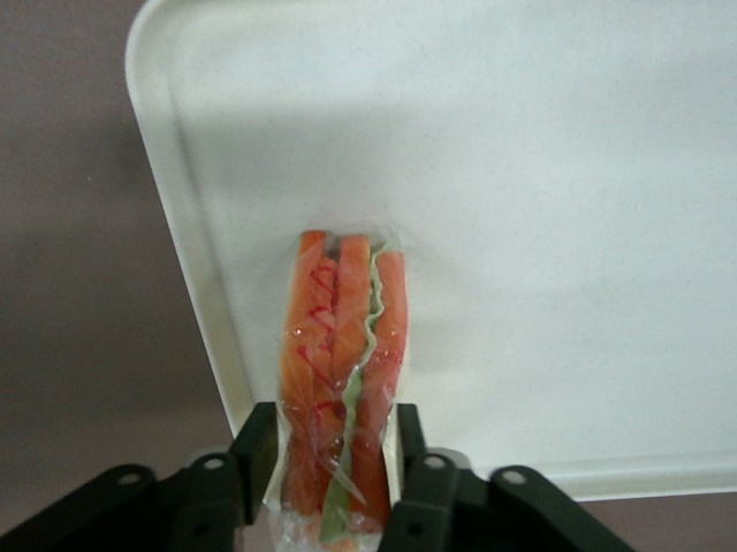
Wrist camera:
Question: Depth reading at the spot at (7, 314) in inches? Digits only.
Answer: 8.7

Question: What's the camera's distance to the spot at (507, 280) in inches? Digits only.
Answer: 8.1

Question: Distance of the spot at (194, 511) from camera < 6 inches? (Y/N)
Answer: Y

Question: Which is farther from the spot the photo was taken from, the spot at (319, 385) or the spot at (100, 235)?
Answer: spot at (100, 235)

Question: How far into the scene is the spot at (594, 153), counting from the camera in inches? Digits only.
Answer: 7.2

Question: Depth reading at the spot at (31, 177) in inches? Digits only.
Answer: 7.5

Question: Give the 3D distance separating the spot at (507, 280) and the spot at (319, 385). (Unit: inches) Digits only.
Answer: 4.2

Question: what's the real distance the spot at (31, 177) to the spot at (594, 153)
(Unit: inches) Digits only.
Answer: 9.4

